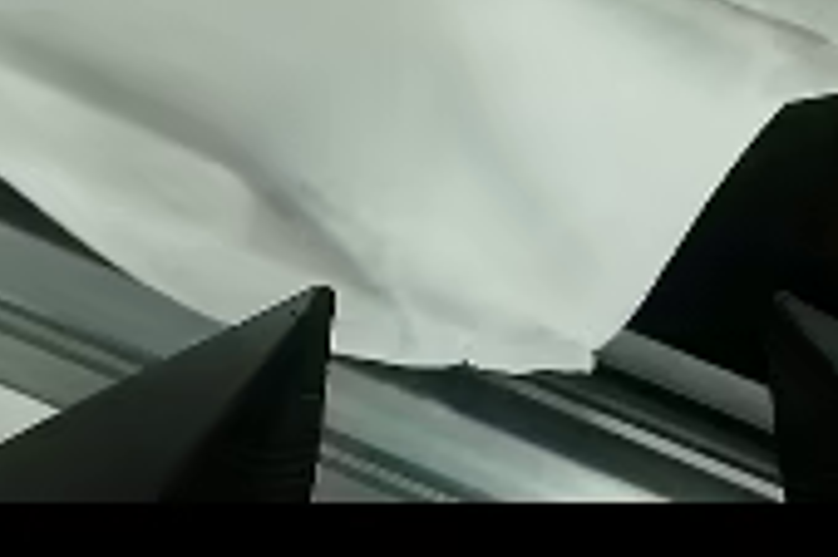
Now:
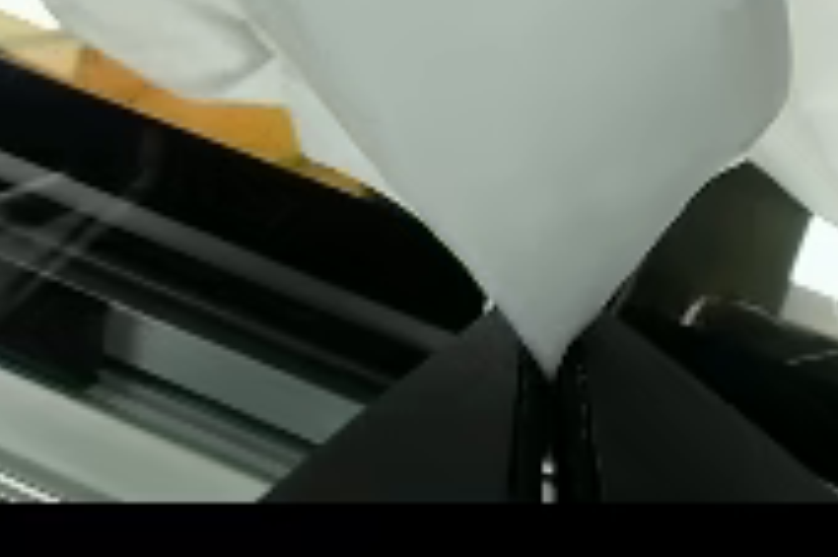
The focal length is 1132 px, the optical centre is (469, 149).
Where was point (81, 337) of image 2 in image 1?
out of view
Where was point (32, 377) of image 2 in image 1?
out of view
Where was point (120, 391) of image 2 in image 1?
out of view
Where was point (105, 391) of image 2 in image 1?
out of view
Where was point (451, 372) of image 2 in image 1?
on the gripper
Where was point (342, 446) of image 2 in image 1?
on the gripper
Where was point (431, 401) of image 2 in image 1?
on the gripper
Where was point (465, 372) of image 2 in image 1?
on the gripper
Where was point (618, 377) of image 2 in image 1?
on the gripper
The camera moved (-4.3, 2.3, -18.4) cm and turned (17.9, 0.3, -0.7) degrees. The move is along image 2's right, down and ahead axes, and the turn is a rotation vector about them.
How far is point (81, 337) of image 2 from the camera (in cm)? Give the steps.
Match in image 1: out of view, so can't triangulate
Estimated depth ≈ 48.1 cm
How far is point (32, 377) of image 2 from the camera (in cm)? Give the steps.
Match in image 1: out of view, so can't triangulate
Estimated depth ≈ 49.0 cm
